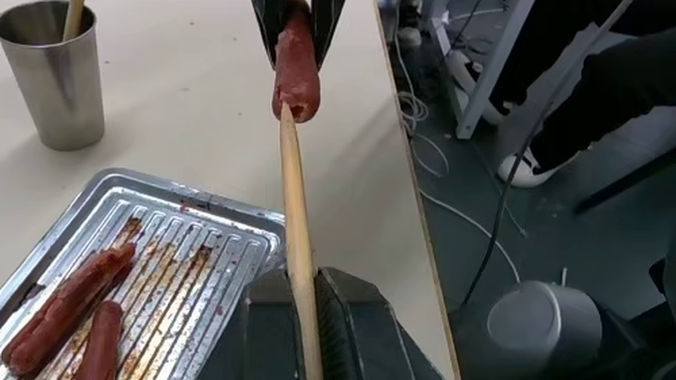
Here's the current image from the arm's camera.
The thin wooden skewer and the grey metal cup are 0.29 m apart.
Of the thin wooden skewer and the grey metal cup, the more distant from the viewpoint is the grey metal cup.
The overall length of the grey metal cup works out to 0.10 m.
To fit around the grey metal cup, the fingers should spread 0.05 m.
